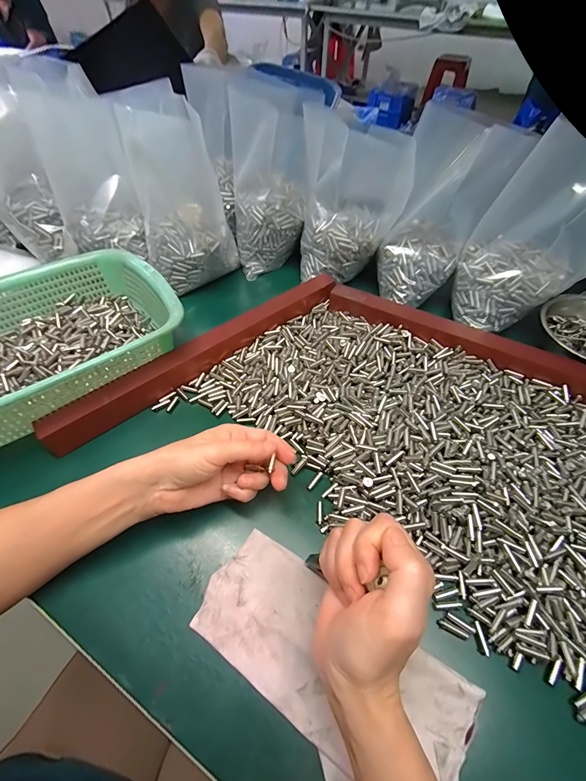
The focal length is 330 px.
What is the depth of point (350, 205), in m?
0.418
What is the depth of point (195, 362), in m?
0.387
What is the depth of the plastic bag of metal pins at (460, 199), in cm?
41.8
